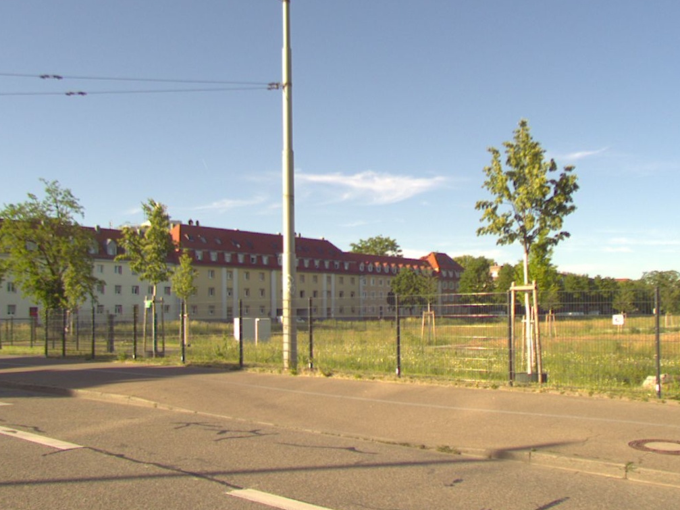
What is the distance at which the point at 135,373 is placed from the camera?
57.4 feet

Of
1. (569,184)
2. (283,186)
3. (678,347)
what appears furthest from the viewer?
(678,347)

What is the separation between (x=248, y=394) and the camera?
12826 millimetres

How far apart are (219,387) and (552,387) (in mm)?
6591

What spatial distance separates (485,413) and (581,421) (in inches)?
57.6

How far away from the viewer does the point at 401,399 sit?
11.8 meters

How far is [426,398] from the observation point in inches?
463

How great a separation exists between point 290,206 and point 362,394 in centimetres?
553

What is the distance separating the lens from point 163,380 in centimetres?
1542

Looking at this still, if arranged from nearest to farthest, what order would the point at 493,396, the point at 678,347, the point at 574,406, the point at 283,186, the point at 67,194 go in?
1. the point at 574,406
2. the point at 493,396
3. the point at 283,186
4. the point at 678,347
5. the point at 67,194

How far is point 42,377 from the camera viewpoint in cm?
1738

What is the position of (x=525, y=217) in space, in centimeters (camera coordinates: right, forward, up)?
(388, 1429, 74)

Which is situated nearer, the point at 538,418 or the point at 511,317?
the point at 538,418

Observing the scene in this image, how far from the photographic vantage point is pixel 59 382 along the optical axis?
621 inches

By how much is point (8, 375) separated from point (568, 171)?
50.4 ft

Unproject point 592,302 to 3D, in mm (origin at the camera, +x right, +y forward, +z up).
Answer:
(4177, 11194, -769)

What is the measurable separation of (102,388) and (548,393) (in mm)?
9096

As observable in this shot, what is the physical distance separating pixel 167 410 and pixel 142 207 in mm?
13369

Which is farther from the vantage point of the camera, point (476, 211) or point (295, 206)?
point (295, 206)

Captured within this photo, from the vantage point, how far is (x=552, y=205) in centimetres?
1419

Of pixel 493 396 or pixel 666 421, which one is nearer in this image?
pixel 666 421

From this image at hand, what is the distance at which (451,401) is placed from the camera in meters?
11.4

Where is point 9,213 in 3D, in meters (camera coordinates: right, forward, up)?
(-34.48, 70.00, 4.12)
